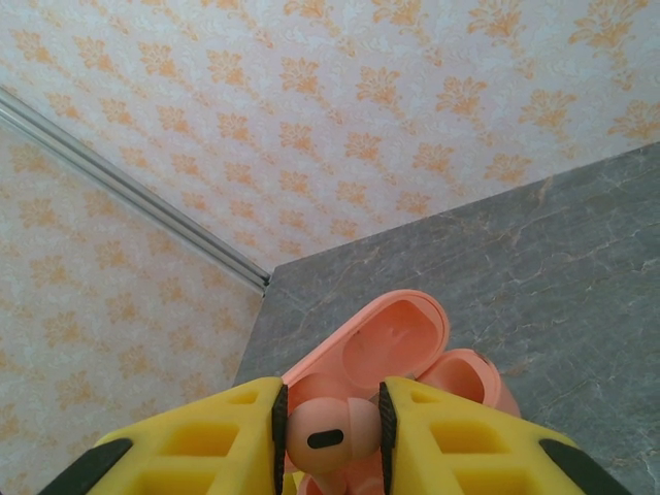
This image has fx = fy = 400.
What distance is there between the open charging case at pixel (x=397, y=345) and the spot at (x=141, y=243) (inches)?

approx 29.3in

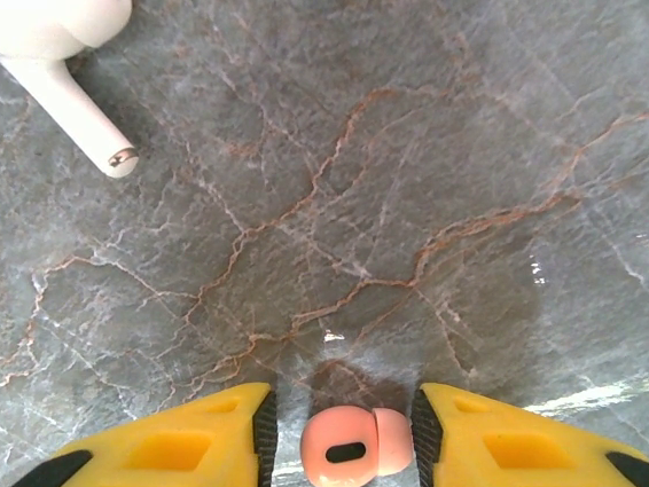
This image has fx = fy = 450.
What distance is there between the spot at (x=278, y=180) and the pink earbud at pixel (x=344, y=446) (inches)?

approx 2.1in

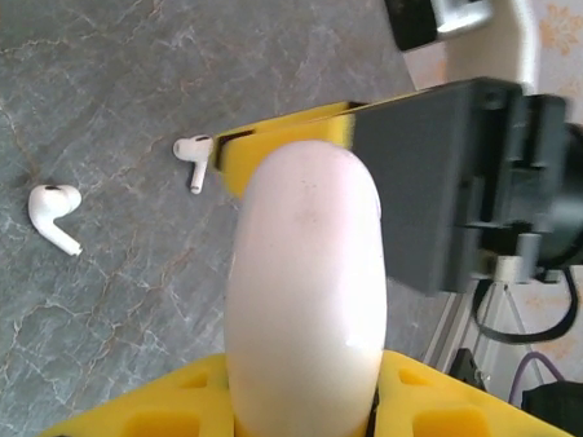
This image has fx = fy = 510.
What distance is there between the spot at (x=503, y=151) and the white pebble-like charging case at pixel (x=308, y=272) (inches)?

approx 4.2in

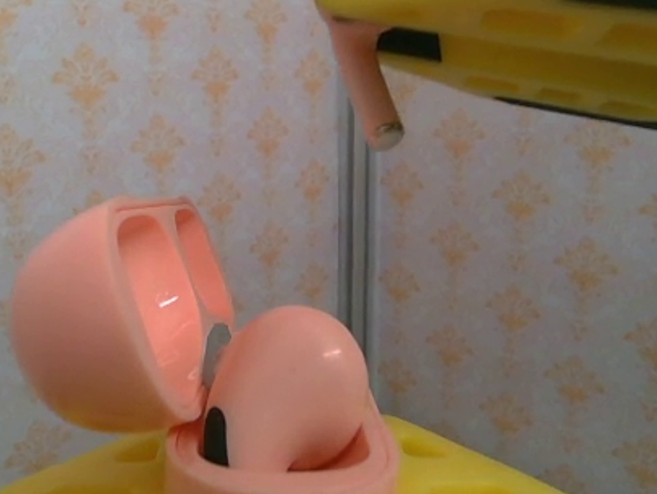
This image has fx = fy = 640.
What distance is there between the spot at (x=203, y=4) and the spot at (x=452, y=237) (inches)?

approx 14.6in

